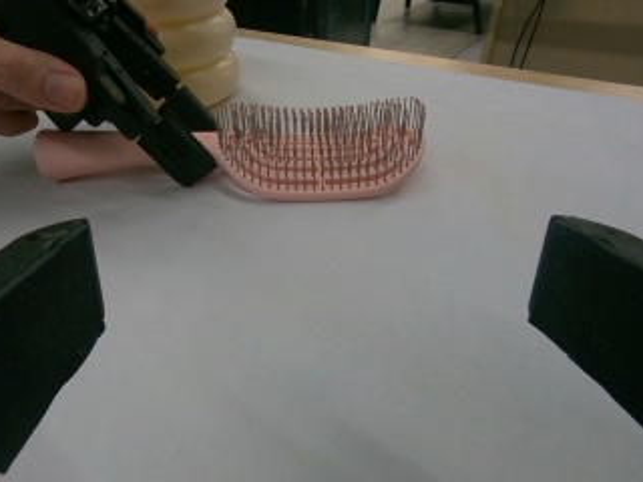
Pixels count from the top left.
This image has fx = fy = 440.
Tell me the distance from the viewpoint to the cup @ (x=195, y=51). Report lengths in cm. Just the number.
30.4
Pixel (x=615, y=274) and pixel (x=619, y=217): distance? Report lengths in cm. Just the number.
18.3
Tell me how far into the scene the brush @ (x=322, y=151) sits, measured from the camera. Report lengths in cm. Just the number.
25.1
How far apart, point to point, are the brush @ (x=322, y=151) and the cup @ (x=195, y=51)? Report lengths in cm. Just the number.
13.5
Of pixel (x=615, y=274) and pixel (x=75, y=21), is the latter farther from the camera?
yep
